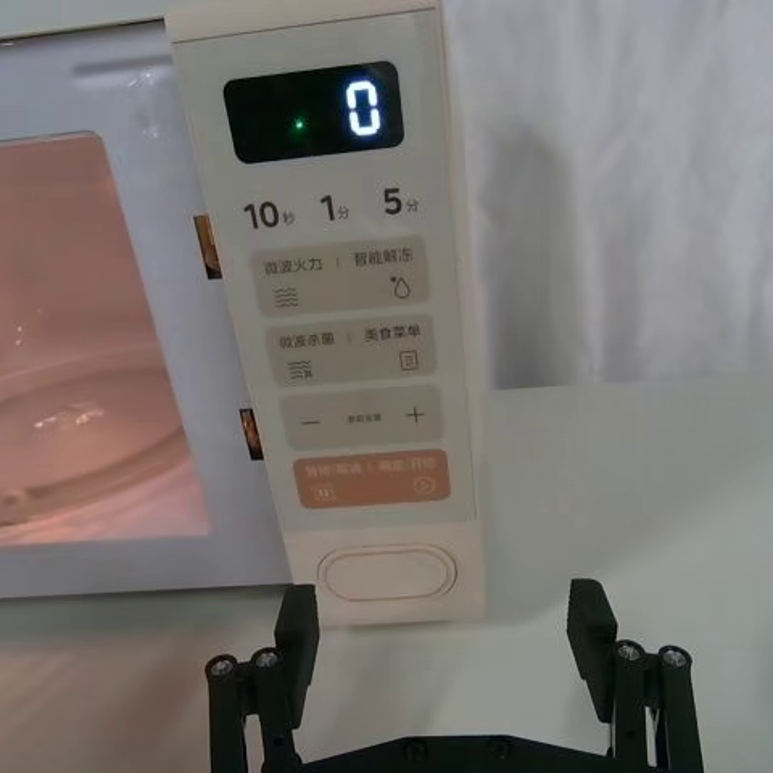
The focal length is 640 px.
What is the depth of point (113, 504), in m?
0.32
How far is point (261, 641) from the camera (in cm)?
29.2
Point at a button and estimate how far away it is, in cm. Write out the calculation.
Location: (385, 575)
Opposite edges: (317, 578), (454, 569)
Size in the image = √((454 − 317)² + (578 − 569)²) = 137 px
True size ≈ 5.7 cm
Depth = focal length × true size ÷ size in the image = 640 × 5.7 ÷ 137 = 26.6 cm
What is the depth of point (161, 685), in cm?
27.5
